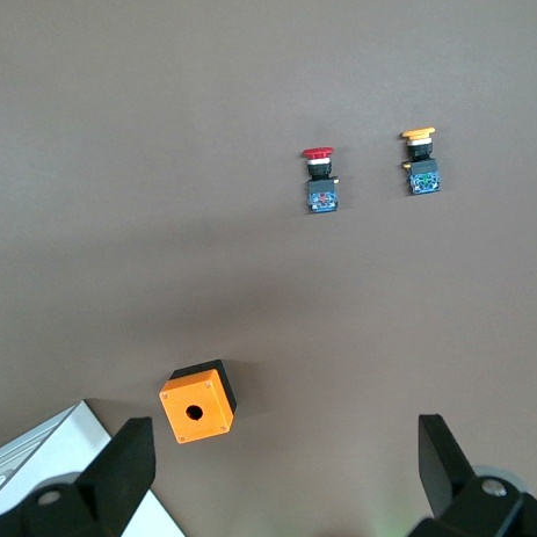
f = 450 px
Quick check: is the orange box at pixel 198,400 on the right side of the gripper? Answer yes or no.
no
To line up with the gripper, should the red-capped button travel right or left across the picture?
left
Taking the orange box at pixel 198,400 as the starting point, is the red-capped button up or down in the frame?
up
